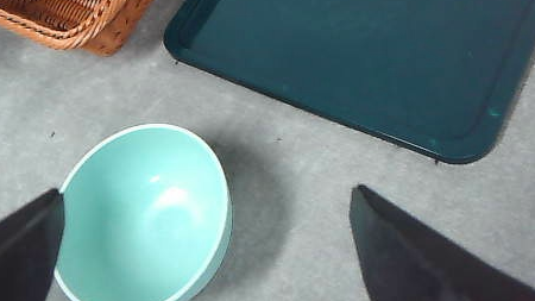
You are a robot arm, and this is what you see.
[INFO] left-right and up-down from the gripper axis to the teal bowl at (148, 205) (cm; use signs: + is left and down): 4, 15
